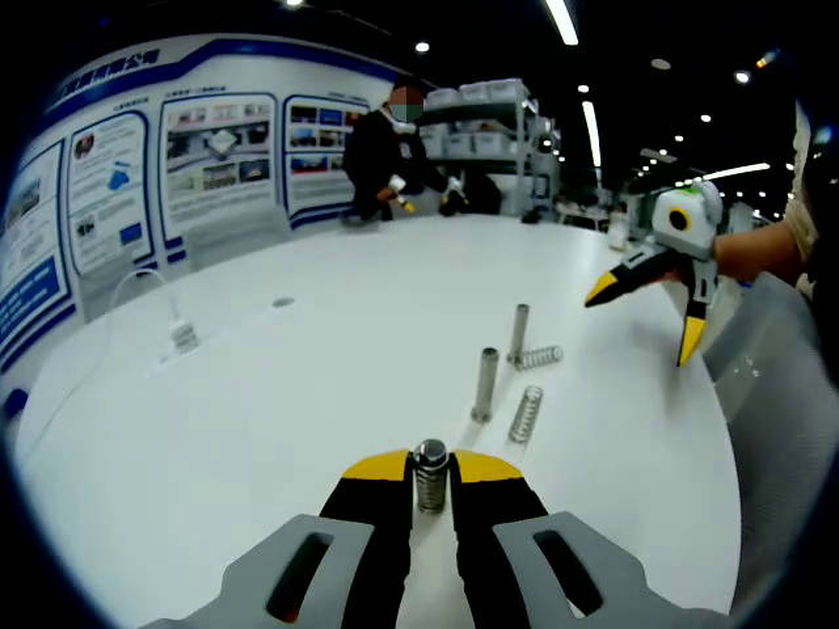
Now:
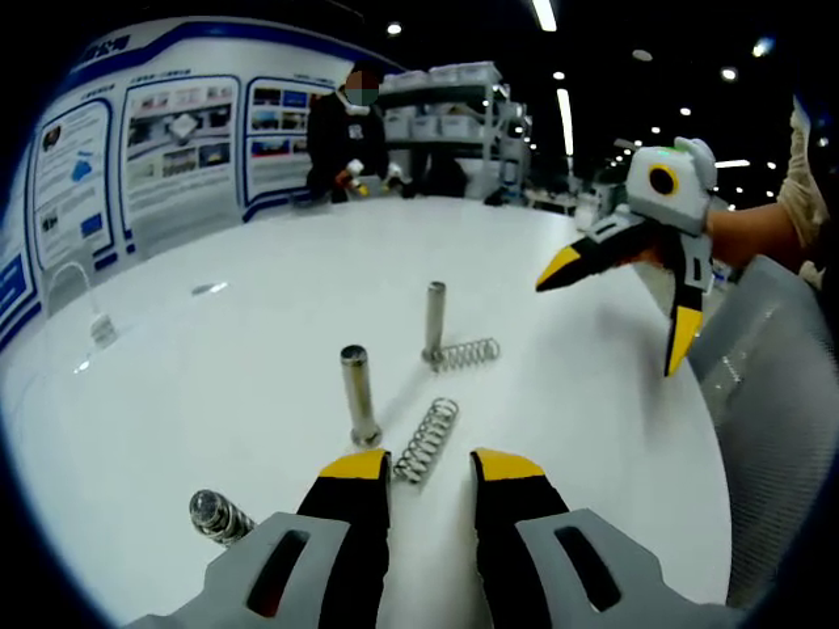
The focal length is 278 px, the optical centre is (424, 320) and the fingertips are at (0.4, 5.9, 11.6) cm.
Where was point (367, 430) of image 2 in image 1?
[486, 408]
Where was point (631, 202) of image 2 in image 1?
[655, 234]
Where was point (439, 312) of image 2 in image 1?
[523, 327]
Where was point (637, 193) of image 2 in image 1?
[660, 229]
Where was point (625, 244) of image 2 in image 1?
[651, 269]
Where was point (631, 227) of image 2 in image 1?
[655, 255]
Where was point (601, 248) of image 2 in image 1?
[632, 273]
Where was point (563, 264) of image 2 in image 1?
[604, 286]
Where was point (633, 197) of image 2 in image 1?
[657, 231]
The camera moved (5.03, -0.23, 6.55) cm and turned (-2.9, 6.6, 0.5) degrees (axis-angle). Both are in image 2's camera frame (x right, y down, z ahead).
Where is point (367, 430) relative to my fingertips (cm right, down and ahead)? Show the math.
Same point in image 1: (486, 408)
Lens distortion: too large to triangulate
Estimated depth: about 13.0 cm
Right of the camera: about -2.8 cm
Down from the camera: about 5.5 cm
From the fingertips = (right, down, depth) - fingertips = (-2.8, 5.5, 13.0) - (0.4, 5.9, 11.6) = (-3.2, -0.4, 1.4) cm
Between the fingers? maybe
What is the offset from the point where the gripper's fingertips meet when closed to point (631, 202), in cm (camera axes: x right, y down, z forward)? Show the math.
Same point in image 1: (655, 234)
Lens distortion: too large to triangulate
Estimated depth: about 17.9 cm
Right of the camera: about 18.3 cm
Down from the camera: about -10.5 cm
From the fingertips = (right, down, depth) - fingertips = (18.3, -10.5, 17.9) - (0.4, 5.9, 11.6) = (17.9, -16.4, 6.3) cm
Between the fingers? no
